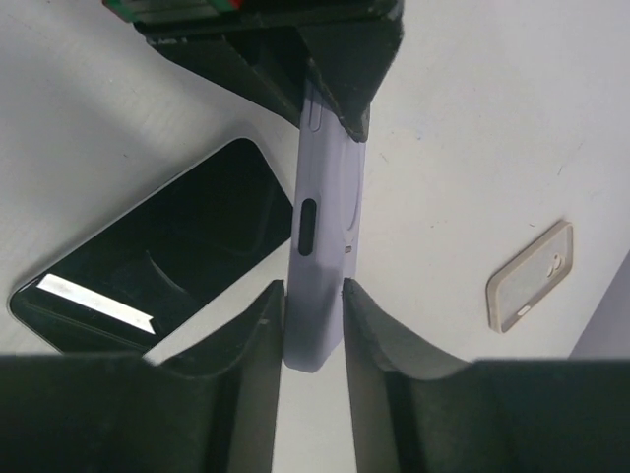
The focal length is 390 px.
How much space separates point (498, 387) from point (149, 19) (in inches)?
3.64

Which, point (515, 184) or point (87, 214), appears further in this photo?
point (515, 184)

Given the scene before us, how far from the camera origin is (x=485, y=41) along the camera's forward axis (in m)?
0.302

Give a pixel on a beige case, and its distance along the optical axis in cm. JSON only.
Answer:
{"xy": [530, 276], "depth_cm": 43.2}

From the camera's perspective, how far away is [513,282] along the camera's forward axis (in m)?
0.414

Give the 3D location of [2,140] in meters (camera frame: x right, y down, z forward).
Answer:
(-0.134, -0.043, 0.163)

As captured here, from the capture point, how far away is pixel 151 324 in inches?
8.30

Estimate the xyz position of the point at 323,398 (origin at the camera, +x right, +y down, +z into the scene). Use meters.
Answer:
(0.006, 0.127, 0.311)

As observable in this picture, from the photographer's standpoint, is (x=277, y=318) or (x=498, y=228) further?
(x=498, y=228)

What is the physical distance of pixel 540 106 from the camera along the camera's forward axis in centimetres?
36.5

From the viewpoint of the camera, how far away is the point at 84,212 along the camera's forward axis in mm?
186

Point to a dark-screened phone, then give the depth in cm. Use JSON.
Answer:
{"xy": [157, 266], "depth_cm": 20.4}

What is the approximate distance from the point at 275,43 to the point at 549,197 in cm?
41.3

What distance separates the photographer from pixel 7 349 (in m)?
0.184

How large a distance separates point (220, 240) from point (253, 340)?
13.9 cm

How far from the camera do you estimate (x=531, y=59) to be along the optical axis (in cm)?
33.8

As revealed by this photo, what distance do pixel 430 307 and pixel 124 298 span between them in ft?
0.853

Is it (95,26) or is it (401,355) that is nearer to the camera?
(401,355)

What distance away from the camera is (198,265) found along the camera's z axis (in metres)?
0.215
